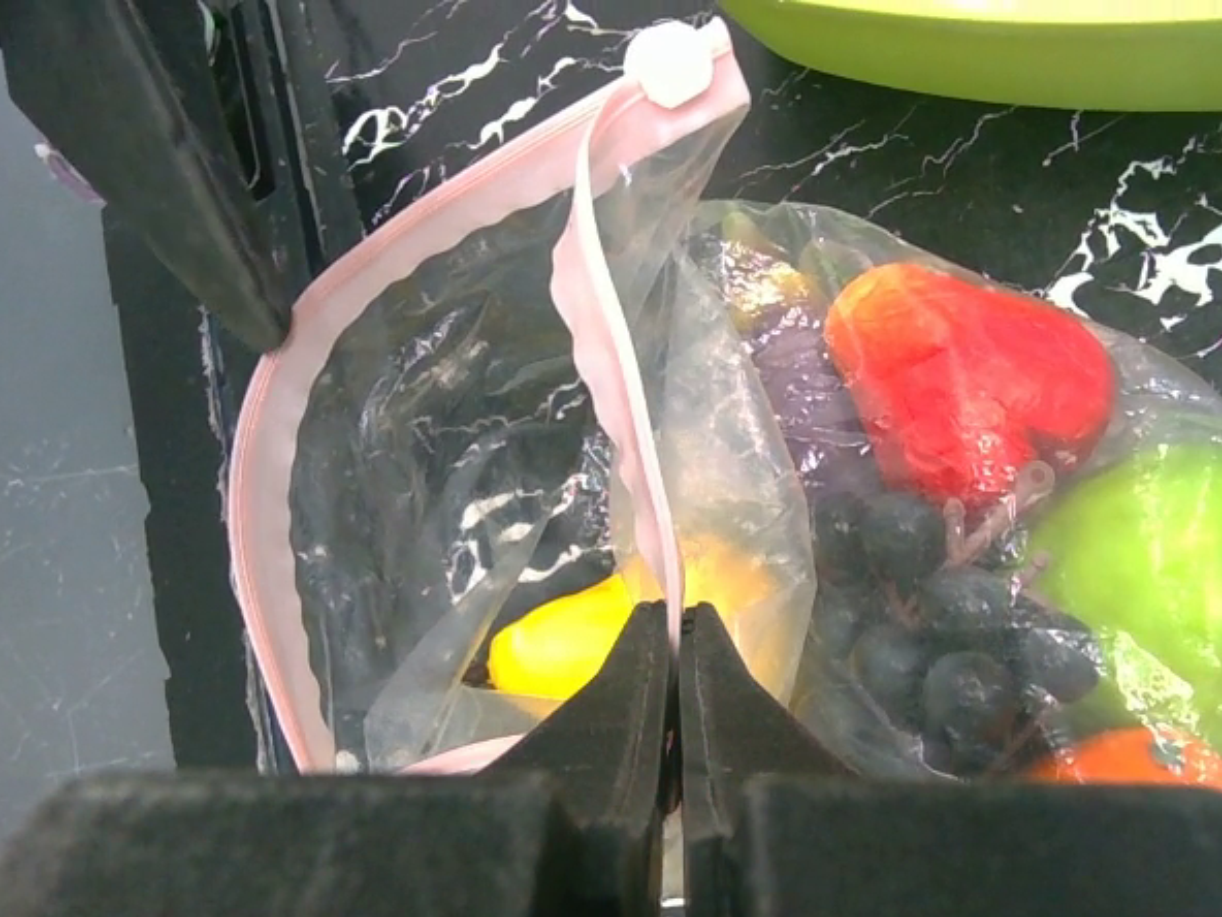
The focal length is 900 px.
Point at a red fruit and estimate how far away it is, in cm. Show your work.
Position in the image: (979, 376)
Edge pixels: (830, 355), (1100, 433)
Size in the image = sqrt((1100 - 830)^2 + (433 - 355)^2) = 281 px
True size: about 6.5 cm
Depth = focal length * true size / size in the image = 900 * 6.5 / 281 = 20.8 cm
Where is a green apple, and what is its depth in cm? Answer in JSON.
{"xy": [1175, 542], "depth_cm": 18.0}
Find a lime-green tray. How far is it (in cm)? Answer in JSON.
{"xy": [1047, 52], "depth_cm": 23.6}
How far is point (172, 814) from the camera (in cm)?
3.3
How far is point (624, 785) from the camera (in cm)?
7.6
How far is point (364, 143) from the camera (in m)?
0.415
